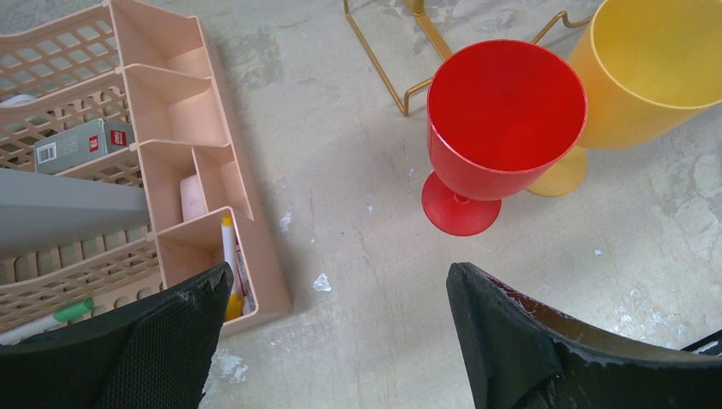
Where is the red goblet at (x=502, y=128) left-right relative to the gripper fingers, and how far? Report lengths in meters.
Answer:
0.105 m to the right.
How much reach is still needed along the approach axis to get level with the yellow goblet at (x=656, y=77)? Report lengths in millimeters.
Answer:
Approximately 151 mm.
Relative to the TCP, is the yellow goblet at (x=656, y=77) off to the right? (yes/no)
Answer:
Yes.
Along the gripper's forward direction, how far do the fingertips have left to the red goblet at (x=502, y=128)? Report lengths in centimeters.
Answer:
Approximately 13.7 cm.
